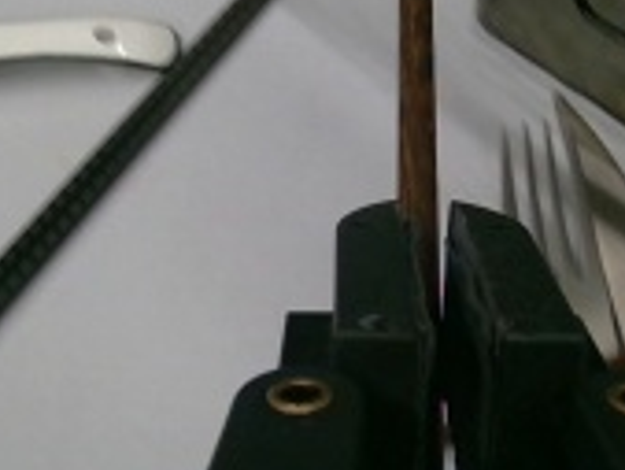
1. How far off is the surface at (460, 131) from whoever took this picture?
Approx. 21.9 cm
2. I'd like to know which is nearer the camera: the surface at (72, 79) or the surface at (397, 357).
The surface at (397, 357)
3. ok so the surface at (5, 20) and the surface at (245, 164), which one is further away from the camera in this shot
The surface at (5, 20)
4. How much distance separates the camera from the surface at (79, 90)?
Approx. 24.2 cm
5. camera to the surface at (253, 79) distance pls
Approx. 23.6 cm
6. how far is the surface at (72, 79) from the surface at (79, 90) in real life
Approx. 0.5 cm
7. Determine the distance from the surface at (397, 357) to the surface at (460, 131).
Approx. 15.5 cm
